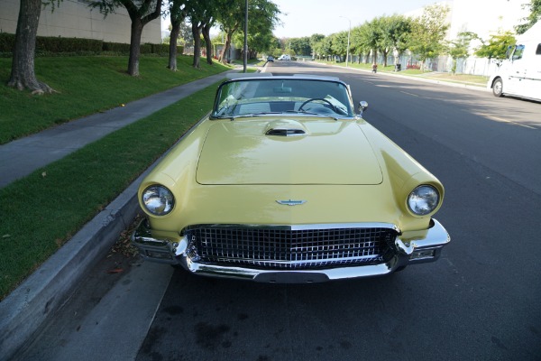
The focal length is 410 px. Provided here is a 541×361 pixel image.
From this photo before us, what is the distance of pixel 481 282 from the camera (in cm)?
330

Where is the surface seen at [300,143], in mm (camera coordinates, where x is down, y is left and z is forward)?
(-301, -249, 3379)

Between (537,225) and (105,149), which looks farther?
(105,149)

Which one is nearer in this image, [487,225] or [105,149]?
[487,225]

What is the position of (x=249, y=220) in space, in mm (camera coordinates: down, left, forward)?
(256, 135, 2611)

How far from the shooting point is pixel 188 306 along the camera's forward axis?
297 cm

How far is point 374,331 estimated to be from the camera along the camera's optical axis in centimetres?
270

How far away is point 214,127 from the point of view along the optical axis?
3.97m

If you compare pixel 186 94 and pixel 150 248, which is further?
pixel 186 94

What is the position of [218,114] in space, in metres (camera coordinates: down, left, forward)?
(-0.71, 0.56, 4.40)

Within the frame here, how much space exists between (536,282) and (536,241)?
0.92 m

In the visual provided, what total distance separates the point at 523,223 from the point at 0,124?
27.6 feet

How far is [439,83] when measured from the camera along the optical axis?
102ft

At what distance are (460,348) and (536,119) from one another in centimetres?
1209

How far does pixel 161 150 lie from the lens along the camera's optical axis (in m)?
6.79

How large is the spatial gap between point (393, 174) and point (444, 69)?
51223 millimetres

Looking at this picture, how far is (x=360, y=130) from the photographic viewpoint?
3844mm

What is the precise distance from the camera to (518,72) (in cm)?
1812

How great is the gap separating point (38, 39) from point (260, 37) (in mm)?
39571

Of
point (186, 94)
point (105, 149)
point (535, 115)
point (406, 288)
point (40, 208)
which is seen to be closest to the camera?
point (406, 288)

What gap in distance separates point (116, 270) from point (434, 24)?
1907 inches

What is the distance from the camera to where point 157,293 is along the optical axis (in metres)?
3.14

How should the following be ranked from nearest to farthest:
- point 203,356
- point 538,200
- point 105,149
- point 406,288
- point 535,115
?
point 203,356 < point 406,288 < point 538,200 < point 105,149 < point 535,115
